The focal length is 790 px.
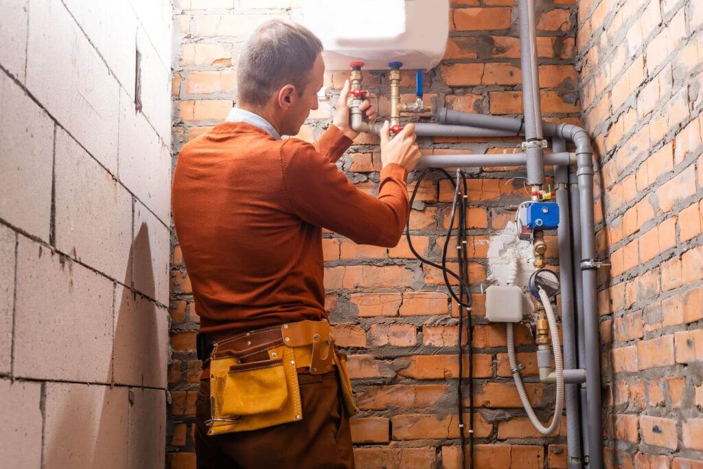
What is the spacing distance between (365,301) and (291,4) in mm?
941

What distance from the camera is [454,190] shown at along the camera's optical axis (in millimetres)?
2383

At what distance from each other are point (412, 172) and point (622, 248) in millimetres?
668

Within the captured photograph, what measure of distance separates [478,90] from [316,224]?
97 cm

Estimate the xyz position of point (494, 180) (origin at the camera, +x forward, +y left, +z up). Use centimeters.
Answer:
(239, -43, 16)

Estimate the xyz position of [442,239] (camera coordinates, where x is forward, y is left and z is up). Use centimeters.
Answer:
(236, -27, -2)

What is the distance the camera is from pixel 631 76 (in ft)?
6.44

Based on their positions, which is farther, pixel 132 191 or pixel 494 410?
pixel 494 410

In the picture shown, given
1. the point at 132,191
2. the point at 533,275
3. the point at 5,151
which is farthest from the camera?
the point at 533,275

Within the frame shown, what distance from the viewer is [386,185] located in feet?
6.19

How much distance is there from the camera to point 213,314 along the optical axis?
1.68m

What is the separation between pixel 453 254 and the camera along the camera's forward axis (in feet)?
7.74

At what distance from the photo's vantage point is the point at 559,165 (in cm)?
230

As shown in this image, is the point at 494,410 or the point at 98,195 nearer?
the point at 98,195

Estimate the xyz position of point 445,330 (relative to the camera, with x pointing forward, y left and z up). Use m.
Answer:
(2.31, -0.28, -0.28)

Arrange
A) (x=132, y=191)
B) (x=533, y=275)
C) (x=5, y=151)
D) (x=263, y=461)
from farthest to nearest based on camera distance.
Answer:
(x=533, y=275) > (x=132, y=191) > (x=263, y=461) > (x=5, y=151)

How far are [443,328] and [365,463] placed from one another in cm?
45

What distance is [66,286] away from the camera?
55.0 inches

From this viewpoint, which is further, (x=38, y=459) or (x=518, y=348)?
(x=518, y=348)

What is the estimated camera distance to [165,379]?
2.21 meters

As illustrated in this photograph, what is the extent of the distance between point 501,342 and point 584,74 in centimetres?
84

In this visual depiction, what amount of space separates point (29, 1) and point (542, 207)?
1.42m

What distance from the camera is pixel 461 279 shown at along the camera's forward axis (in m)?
2.32
